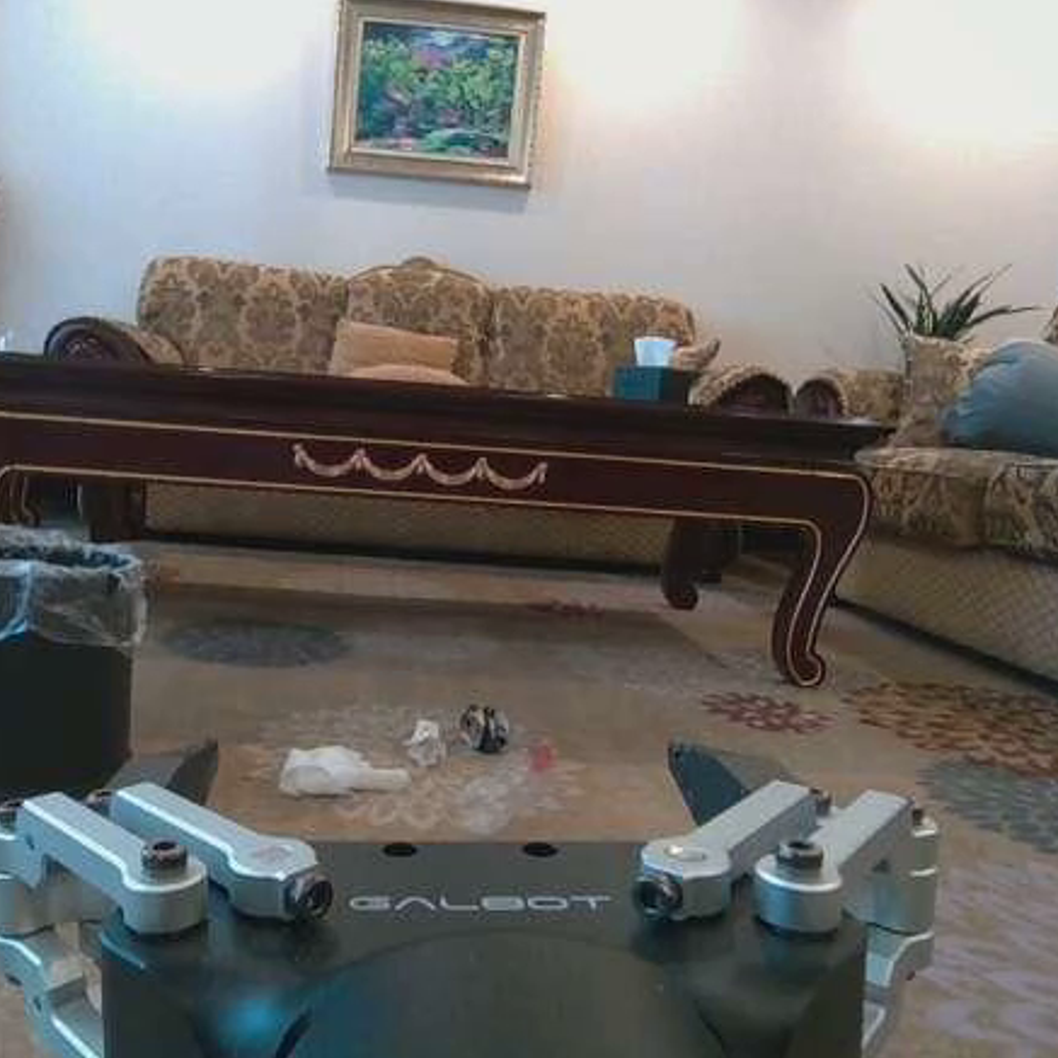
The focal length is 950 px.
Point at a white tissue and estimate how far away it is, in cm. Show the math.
Position in the image: (320, 775)
Endpoints: (279, 772), (410, 772)
Apparent size = 410 − 279 = 131 px
True size ≈ 16.6 cm
Depth = focal length × true size ÷ apparent size = 950 × 16.6 ÷ 131 = 120.4 cm
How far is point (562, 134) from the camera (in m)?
3.704
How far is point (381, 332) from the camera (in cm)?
343.0
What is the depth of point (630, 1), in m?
3.648
